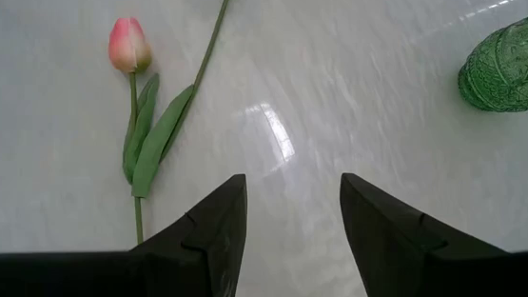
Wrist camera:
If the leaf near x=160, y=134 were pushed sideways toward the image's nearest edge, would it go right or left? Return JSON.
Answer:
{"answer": "left"}
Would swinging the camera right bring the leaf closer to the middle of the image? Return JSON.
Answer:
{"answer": "no"}
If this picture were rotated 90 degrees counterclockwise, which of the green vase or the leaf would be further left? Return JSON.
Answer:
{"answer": "the green vase"}
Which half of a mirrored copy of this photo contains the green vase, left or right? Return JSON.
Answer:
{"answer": "left"}
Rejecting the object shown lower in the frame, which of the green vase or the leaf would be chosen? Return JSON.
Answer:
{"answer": "the green vase"}
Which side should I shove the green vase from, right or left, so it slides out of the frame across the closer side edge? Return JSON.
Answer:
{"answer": "left"}
